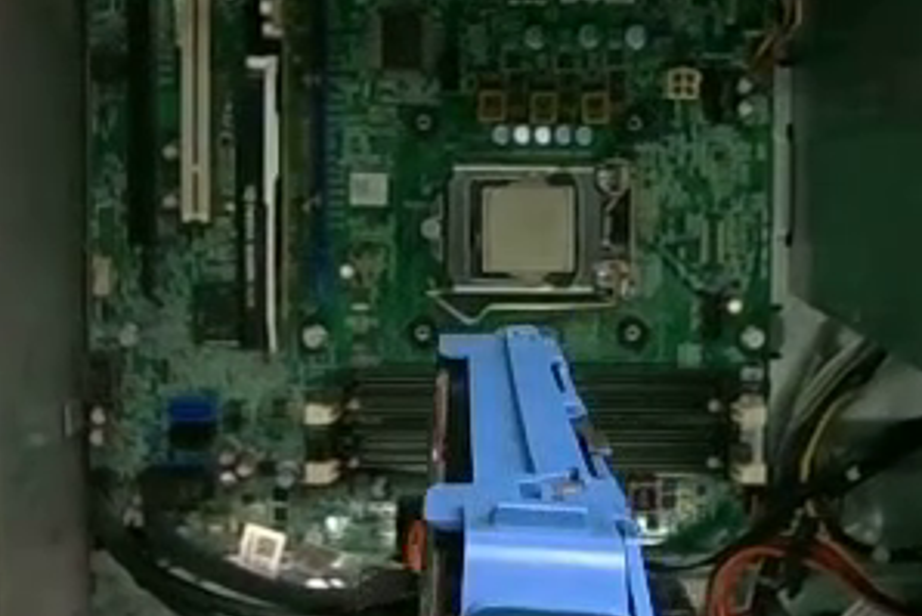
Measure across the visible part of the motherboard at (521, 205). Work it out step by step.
Actual size ≈ 24.2 cm
Edge pixels: (92, 211), (772, 203)
Size in the image = √((772 − 92)² + (211 − 203)²) = 680 px
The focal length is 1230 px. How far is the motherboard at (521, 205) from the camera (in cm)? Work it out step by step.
Distance from the camera = focal length × actual size / size in the image = 1230 × 24.2 / 680 = 43.8 cm
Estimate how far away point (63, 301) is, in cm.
41.4
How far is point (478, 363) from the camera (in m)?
0.224
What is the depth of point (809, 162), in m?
0.425
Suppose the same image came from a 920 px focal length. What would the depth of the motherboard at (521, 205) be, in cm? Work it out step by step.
Distance from the camera = focal length × actual size / size in the image = 920 × 24.2 / 680 = 32.7 cm
